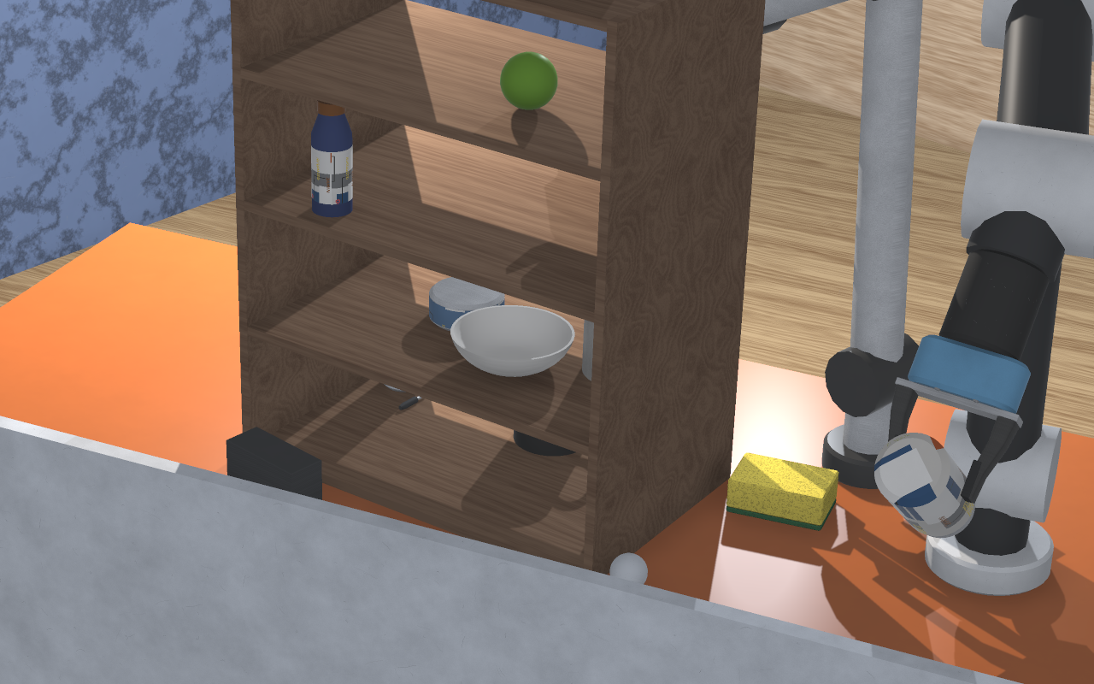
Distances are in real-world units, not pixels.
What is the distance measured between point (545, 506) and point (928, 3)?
3533mm

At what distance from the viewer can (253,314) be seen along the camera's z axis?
2.755 meters

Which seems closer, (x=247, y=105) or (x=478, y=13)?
(x=247, y=105)

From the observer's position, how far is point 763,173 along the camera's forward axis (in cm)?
588.6

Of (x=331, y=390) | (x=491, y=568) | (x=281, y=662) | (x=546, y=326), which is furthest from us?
(x=331, y=390)

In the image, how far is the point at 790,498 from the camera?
270.7 centimetres

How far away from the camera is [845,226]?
5620 mm

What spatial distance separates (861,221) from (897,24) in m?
0.230

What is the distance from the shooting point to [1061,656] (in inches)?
98.68

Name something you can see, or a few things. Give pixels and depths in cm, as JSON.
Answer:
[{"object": "bowl", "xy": [512, 339], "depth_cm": 272.5}, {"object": "sponge", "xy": [782, 491], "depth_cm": 270.9}]

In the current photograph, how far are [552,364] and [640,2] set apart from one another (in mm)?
452

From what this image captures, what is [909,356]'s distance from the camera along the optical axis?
277.1 cm

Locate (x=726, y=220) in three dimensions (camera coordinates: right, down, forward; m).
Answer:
(0.190, -0.129, 2.623)

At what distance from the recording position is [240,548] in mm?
2488

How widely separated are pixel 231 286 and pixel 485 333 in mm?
611

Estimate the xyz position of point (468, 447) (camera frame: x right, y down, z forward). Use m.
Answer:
(-0.090, 0.121, 2.834)

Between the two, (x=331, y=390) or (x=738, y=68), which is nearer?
(x=738, y=68)

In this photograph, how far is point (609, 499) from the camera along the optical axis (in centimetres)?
257.7
